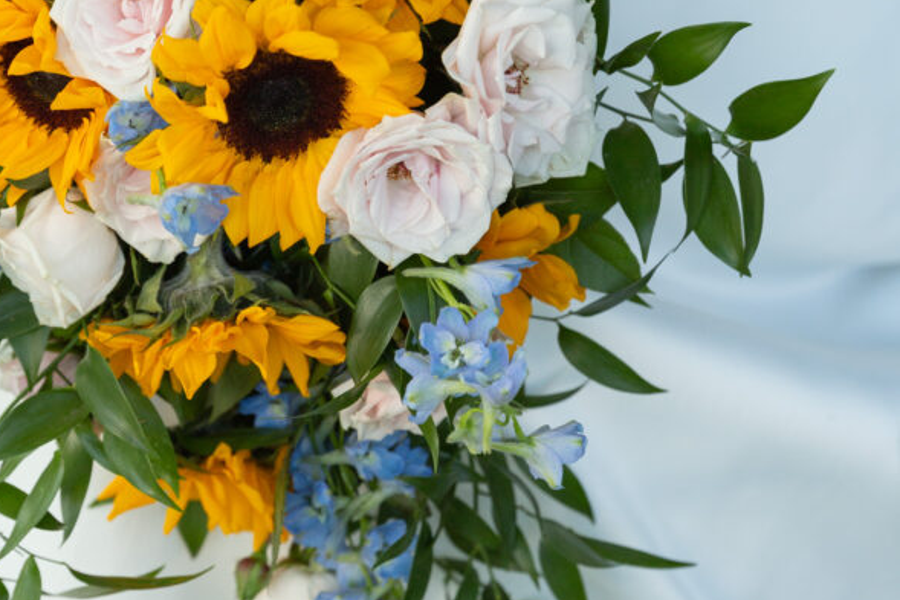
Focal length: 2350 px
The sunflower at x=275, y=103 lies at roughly 96.2 centimetres from the camera.
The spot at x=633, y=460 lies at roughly 129.4 centimetres from the camera.
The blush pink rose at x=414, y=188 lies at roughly 94.3 centimetres from the camera.
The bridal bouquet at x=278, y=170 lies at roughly 96.9 centimetres from the camera.
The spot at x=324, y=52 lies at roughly 93.0 centimetres from the camera.
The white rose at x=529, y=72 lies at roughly 95.7 centimetres from the camera.
